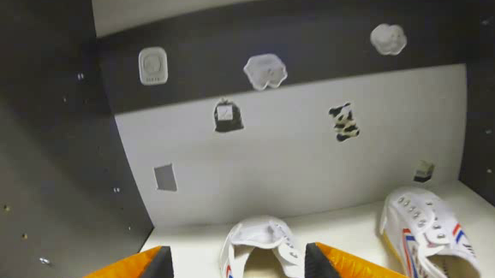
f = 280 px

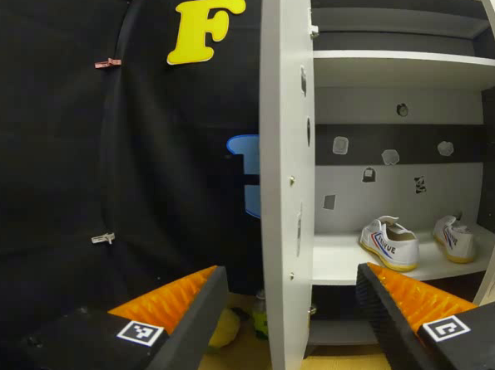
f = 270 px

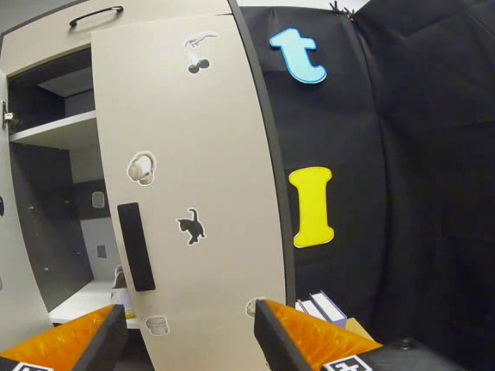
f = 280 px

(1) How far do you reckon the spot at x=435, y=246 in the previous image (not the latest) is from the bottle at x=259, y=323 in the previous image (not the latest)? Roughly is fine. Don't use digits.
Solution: forty-nine centimetres
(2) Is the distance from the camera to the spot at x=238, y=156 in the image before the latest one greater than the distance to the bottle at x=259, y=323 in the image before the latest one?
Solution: yep
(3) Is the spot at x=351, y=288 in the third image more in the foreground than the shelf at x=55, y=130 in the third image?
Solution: nope
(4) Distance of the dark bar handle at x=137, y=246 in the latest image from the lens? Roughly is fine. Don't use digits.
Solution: thirty-seven centimetres
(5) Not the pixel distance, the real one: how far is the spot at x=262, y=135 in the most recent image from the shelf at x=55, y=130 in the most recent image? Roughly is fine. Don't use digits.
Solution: forty centimetres
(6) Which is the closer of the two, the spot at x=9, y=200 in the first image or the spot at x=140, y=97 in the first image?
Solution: the spot at x=9, y=200 in the first image
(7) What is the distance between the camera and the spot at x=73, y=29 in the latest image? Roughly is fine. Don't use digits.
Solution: thirty-nine centimetres
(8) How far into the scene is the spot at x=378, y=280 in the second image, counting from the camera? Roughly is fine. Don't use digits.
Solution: twelve centimetres
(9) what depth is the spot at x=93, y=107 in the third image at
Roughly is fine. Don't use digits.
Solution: sixty-eight centimetres
